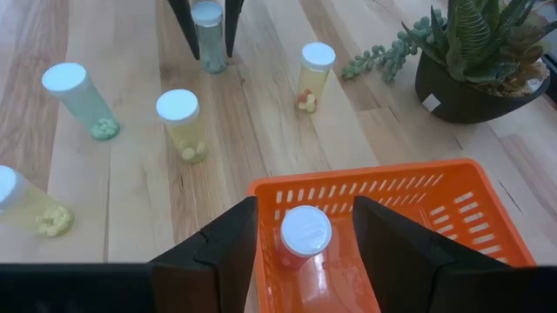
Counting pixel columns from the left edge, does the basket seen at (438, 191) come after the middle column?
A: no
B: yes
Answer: B
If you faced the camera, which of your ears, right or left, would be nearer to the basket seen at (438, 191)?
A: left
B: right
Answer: A
